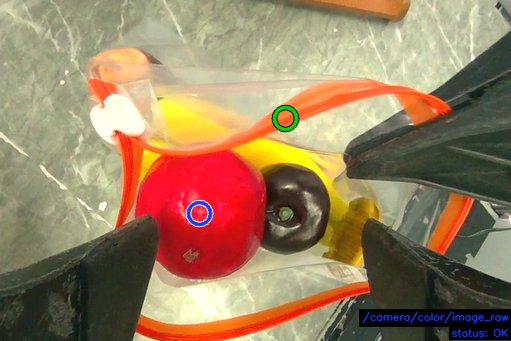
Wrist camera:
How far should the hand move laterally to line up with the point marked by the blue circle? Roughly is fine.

With respect to the gripper tips, the lateral displacement of the point marked by the blue circle is 27 mm to the left.

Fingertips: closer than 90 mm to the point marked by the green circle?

Yep.

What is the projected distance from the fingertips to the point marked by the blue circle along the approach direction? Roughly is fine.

The remaining forward travel before the fingers are even with the point marked by the blue circle is 6 mm.

